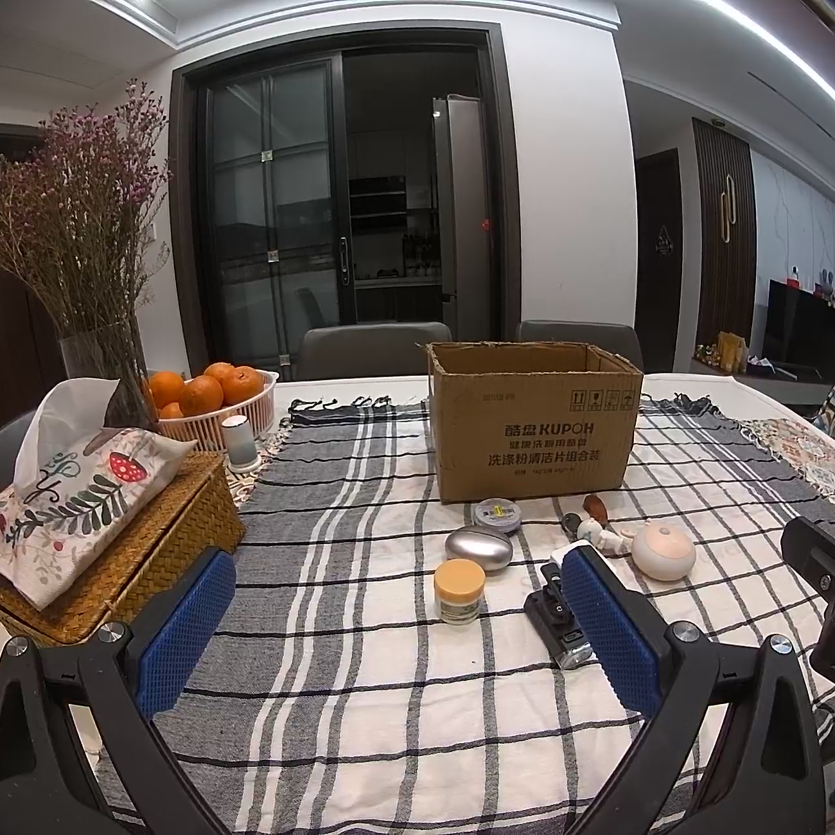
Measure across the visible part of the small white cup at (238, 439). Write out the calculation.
Actual size ≈ 8.1 cm
Endpoints: (232, 415), (247, 471)
Size in pixels = √((247 − 232)² + (471 − 415)²) = 58 px
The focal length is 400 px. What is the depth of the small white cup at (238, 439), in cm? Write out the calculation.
Depth = focal length × actual size ÷ size in pixels = 400 × 8.1 ÷ 58 = 55.9 cm
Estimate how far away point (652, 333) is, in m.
2.979
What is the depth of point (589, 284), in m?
1.529
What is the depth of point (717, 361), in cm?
214.4
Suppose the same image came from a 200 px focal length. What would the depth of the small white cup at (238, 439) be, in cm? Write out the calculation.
Depth = focal length × actual size ÷ size in pixels = 200 × 8.1 ÷ 58 = 27.9 cm
